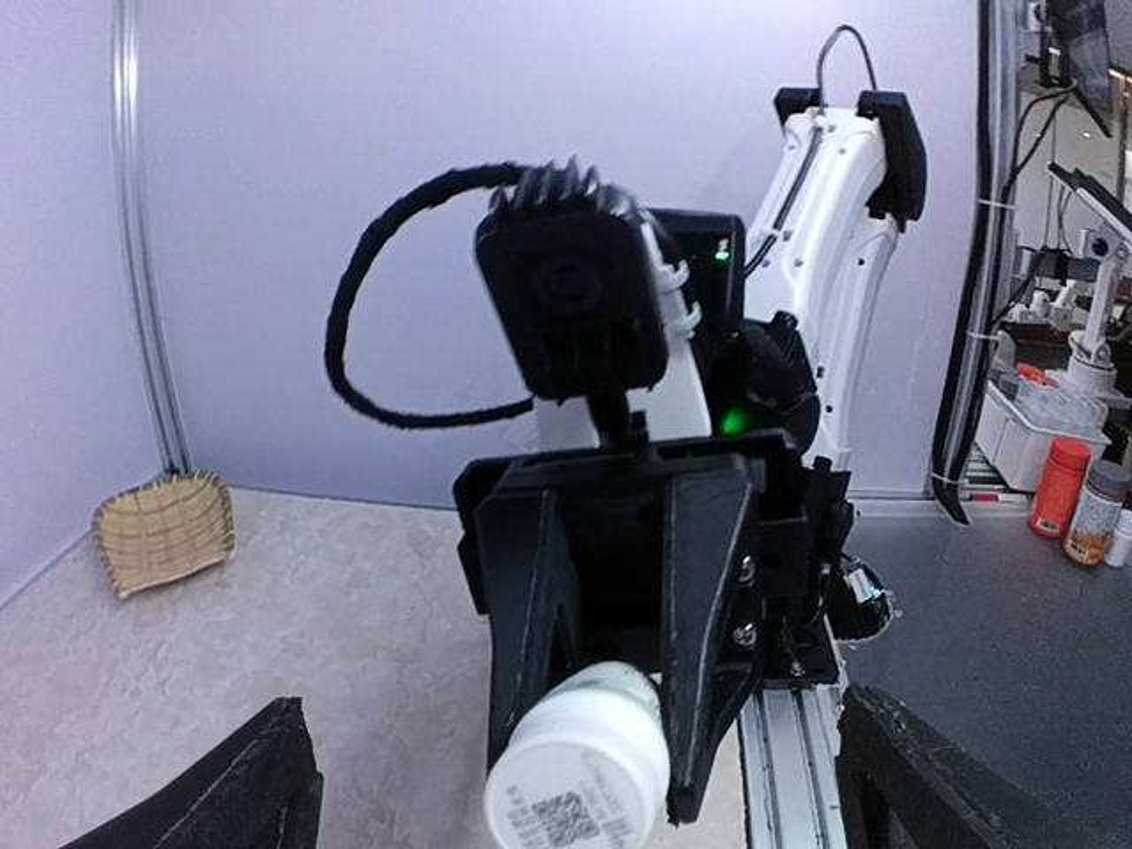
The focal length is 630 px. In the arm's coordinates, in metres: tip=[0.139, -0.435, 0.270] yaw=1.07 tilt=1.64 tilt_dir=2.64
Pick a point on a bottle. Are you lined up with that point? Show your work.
Bottle: pixel (579, 777)
Going straight down, the gripper lands at: (575, 735)
Error right in the image ≈ 0.000 m
Error up in the image ≈ -0.013 m
Image right, in the arm's axes = (cos(yaw), sin(yaw)) = (cos(1.07), sin(1.07)) = (0.480, 0.877)
Image up, in the arm's axes = (-sin(yaw), cos(yaw)) = (-0.877, 0.480)
Move = error right × image right + error up × image up = 0.000 × (0.480, 0.877) + (-0.013) × (-0.877, 0.480) = (0.011, -0.006) m
Target = tip + move = (0.139, -0.435) + (0.011, -0.006) = (0.150, -0.441) m
Length of the move = √(0.011² + (-0.006)²) = 0.013 m
Lined up (within 0.02 m)? 0.013 < 0.02, so yes
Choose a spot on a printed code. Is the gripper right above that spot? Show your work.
Printed code: pixel (568, 823)
Going straight down, the gripper lands at: (575, 735)
Error right in the image ≈ -0.002 m
Error up in the image ≈ -0.018 m
Image right, in the arm's axes = (cos(yaw), sin(yaw)) = (cos(1.07), sin(1.07)) = (0.480, 0.877)
Image up, in the arm's axes = (-sin(yaw), cos(yaw)) = (-0.877, 0.480)
Move = error right × image right + error up × image up = -0.002 × (0.480, 0.877) + (-0.018) × (-0.877, 0.480) = (0.015, -0.010) m
Target = tip + move = (0.139, -0.435) + (0.015, -0.010) = (0.154, -0.445) m
Length of the move = √(0.015² + (-0.010)²) = 0.018 m
Lined up (within 0.02 m)? 0.018 < 0.02, so yes
